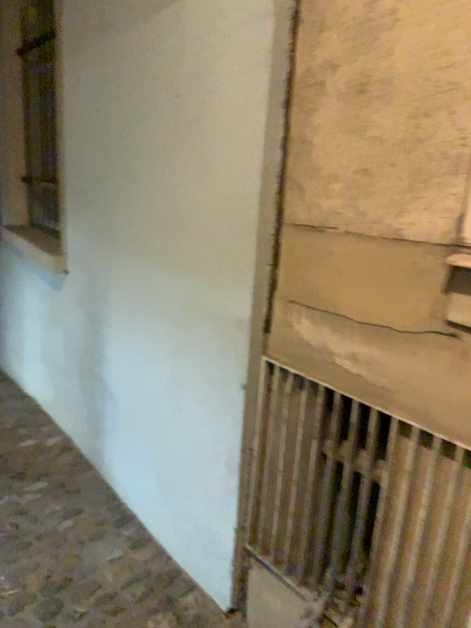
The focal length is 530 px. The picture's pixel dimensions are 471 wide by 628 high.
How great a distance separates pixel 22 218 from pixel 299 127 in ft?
9.54

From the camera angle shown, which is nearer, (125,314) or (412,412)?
(412,412)

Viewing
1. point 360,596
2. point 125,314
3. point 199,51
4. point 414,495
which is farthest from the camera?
point 125,314

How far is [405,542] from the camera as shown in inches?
46.7

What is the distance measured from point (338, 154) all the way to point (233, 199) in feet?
1.15

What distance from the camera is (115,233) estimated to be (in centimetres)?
224

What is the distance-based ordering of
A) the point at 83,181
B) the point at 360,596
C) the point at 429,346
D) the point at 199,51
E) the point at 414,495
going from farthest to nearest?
the point at 83,181, the point at 199,51, the point at 360,596, the point at 414,495, the point at 429,346

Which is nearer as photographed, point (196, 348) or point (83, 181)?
point (196, 348)

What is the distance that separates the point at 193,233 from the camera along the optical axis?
1658mm

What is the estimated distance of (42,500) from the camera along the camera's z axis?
236 cm

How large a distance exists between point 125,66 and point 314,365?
4.60ft

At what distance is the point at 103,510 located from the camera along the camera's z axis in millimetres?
2271

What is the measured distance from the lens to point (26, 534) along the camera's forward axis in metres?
2.13

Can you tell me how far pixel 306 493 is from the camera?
1.42 m

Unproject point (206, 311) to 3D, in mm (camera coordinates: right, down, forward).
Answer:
(-88, 14, 1635)

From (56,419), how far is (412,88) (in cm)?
281

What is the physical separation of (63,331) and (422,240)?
2.41 metres

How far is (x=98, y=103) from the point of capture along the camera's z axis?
90.9 inches

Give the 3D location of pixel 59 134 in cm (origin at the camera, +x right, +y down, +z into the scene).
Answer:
(-101, -99, 302)

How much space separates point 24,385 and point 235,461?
266 cm

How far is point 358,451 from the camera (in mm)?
1281

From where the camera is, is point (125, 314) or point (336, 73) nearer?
point (336, 73)

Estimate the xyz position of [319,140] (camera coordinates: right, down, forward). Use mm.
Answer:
(200, -396, 1247)
